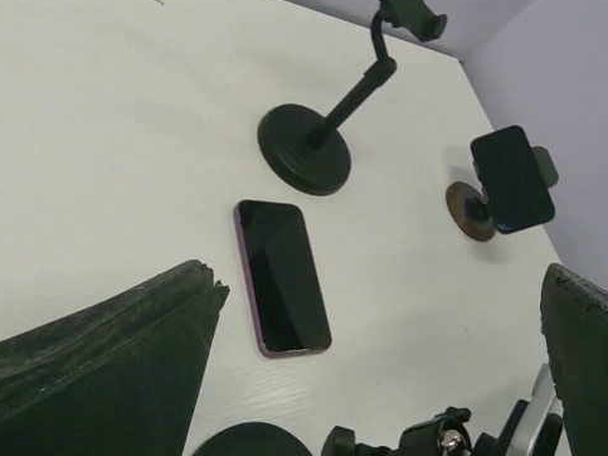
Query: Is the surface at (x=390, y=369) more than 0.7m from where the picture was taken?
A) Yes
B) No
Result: B
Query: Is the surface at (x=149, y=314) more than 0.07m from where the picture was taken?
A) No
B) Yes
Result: B
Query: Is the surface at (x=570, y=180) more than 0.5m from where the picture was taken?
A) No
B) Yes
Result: B
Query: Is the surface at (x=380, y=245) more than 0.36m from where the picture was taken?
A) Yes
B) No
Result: A
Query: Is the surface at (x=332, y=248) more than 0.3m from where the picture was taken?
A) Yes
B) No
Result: A
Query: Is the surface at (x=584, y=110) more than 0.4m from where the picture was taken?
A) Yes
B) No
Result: A
